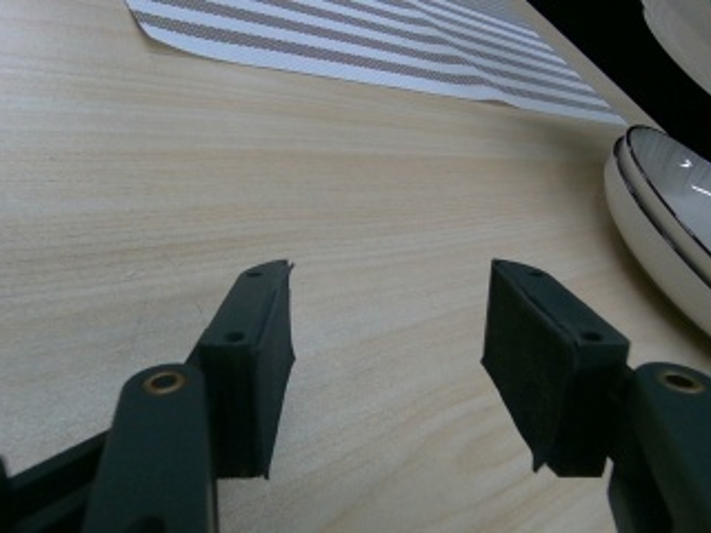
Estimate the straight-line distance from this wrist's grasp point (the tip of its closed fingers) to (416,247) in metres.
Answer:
0.076

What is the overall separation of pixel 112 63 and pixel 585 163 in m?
0.302

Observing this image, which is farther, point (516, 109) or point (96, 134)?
point (516, 109)

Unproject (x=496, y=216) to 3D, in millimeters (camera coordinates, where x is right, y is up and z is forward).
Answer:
(67, 24, 230)

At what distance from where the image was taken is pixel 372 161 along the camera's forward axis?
20.8 cm

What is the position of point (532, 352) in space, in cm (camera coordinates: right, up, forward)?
(3.0, -1.5, 8.2)

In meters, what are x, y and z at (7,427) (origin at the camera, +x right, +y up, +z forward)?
(-0.066, -0.031, 0.090)

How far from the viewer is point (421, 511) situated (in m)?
0.120

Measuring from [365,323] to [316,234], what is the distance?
0.036 metres

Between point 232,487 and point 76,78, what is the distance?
132 mm

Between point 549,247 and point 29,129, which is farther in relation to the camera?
point 549,247

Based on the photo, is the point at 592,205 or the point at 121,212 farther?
the point at 592,205

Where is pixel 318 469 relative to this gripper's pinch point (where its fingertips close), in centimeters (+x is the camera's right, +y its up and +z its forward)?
(-1.8, -4.2, 0.2)

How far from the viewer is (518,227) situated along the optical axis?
235 millimetres

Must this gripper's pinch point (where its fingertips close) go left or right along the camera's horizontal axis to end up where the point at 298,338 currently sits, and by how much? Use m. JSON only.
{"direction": "left", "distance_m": 0.025}

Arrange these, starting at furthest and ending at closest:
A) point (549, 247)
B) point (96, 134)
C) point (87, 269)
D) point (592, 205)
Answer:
point (592, 205) → point (549, 247) → point (96, 134) → point (87, 269)

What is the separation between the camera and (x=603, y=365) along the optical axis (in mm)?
70

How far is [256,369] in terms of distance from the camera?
0.227 ft

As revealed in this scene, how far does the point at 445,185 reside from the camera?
0.226m

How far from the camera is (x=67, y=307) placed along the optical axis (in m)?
0.109

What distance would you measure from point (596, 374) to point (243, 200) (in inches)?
4.65

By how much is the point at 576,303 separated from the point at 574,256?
180 millimetres

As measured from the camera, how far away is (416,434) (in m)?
0.134

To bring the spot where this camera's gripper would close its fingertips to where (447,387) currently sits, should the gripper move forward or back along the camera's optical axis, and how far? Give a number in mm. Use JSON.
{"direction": "forward", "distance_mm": 38}

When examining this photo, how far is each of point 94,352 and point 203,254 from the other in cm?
4.0

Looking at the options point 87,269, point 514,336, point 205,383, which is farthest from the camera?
point 87,269

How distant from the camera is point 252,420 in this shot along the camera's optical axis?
0.231 ft
